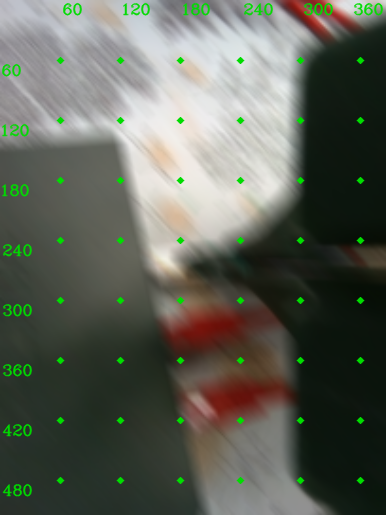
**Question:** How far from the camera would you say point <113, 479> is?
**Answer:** 9.9 cm

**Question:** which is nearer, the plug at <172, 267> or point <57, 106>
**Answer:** The plug at <172, 267>

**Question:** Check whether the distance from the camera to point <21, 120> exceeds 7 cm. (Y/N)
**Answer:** Y

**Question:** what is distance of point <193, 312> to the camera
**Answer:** 14.4 cm

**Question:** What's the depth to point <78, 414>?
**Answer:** 10.1 cm

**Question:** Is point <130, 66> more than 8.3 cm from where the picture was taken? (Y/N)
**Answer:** Y

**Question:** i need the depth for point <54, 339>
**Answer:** 10.6 cm

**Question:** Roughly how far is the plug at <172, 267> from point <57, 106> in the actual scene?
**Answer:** 10.4 cm

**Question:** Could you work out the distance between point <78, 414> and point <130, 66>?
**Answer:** 17.5 cm

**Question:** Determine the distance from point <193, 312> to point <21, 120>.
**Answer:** 12.4 cm

